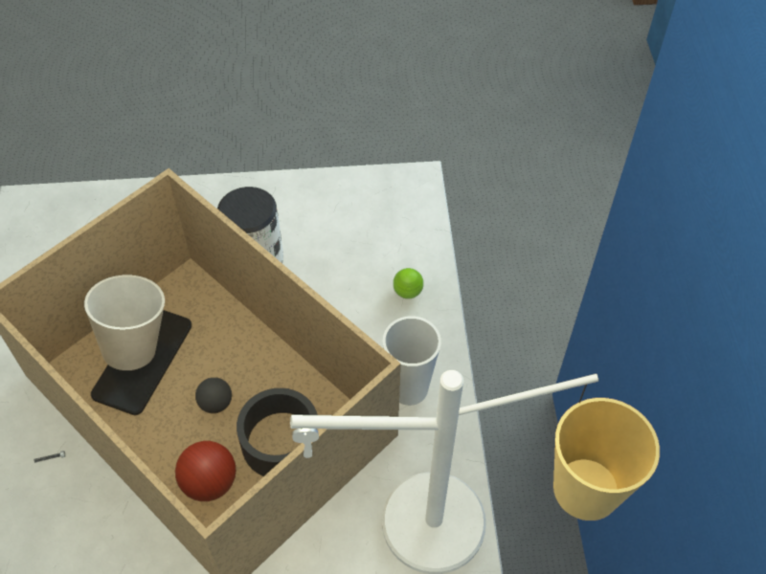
Prompt: The ball at <214, 395> further away than the cup at <601, 456>? Yes or no?
Response: Yes.

Prompt: Estimate the real-world distance between the ball at <214, 395> and point <465, 441>. Use inches. Roughly is fine.
Response: 12 in.

Prompt: Depth reading at point <172, 202> in inches? Roughly is fine.
Response: 46 in.

Prompt: Next: point <225, 11> or point <307, 474>, which is closer to the camera?
Response: Point <307, 474>.

Prompt: What's the z-distance of point <134, 531> from the camera in inches? Roughly is fine.
Response: 42 in.

